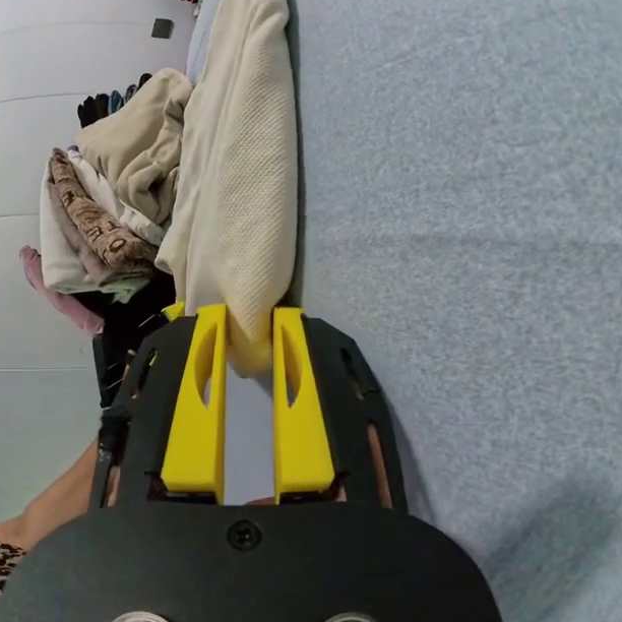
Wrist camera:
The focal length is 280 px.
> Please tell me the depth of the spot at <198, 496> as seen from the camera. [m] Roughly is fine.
0.05 meters.
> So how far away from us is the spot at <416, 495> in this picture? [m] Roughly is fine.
0.10 meters.
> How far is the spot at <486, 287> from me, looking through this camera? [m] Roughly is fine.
0.08 meters.
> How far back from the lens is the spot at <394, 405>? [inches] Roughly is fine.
4 inches.
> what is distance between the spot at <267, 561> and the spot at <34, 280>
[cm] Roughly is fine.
75 centimeters.
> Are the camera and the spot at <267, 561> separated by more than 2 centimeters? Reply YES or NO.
YES.
